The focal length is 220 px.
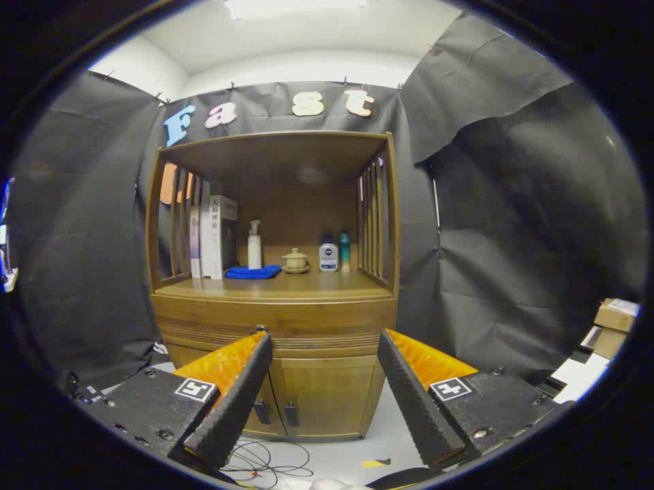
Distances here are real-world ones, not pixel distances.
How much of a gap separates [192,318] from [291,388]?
289 millimetres

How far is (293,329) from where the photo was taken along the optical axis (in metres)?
0.39

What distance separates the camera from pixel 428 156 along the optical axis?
978mm

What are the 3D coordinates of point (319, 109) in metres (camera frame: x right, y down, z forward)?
(-0.046, -0.987, 1.130)

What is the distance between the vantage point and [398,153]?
1.09 metres

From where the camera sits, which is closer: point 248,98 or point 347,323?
point 347,323

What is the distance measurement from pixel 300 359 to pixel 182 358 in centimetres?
29.9

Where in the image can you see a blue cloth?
(253,273)

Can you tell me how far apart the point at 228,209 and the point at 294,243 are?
0.852 ft

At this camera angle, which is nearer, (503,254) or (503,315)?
(503,315)

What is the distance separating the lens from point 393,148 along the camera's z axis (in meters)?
0.41

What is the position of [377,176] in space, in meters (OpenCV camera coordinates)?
(0.124, -0.193, 0.505)

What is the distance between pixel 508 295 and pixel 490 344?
8.58 inches

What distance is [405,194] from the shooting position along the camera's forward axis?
41.38 inches

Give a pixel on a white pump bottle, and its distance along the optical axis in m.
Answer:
(253,245), 0.693 m

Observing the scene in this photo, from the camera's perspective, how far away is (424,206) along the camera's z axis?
1.04 metres

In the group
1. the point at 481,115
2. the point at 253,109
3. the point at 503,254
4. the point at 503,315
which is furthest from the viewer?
the point at 253,109

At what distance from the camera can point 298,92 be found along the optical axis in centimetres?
111.4

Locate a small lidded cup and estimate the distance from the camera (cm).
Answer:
(294, 260), 67.4 cm

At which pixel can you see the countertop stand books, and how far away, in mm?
(214, 237), 564 mm

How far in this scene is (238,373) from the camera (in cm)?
8.4

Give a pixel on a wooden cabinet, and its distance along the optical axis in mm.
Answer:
(274, 204), 740 mm
